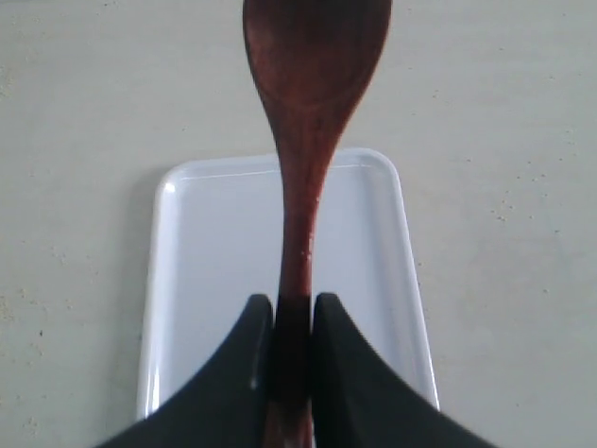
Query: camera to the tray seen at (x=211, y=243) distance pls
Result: around 37cm
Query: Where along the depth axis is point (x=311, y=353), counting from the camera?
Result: around 11cm
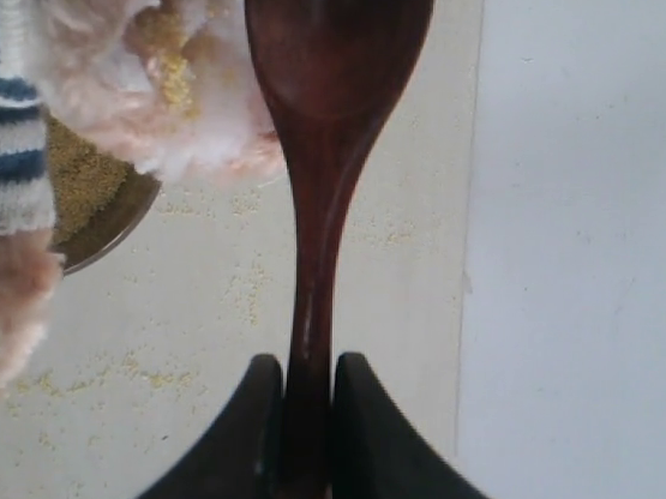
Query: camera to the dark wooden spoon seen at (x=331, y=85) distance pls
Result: around 11cm
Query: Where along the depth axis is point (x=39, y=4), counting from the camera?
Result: around 14cm
